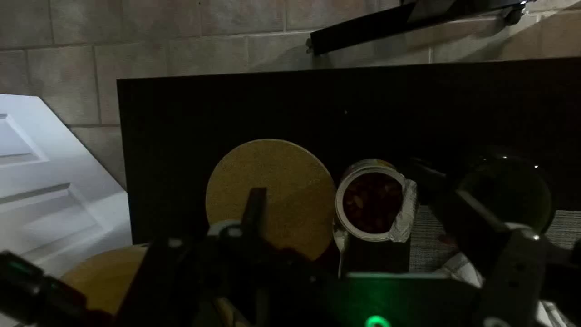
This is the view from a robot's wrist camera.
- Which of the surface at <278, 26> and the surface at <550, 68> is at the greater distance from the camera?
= surface at <278, 26>
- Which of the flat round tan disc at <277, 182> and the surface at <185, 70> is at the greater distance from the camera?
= surface at <185, 70>
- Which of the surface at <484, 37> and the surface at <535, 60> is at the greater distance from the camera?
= surface at <484, 37>
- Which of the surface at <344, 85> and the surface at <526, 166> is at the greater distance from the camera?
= surface at <344, 85>
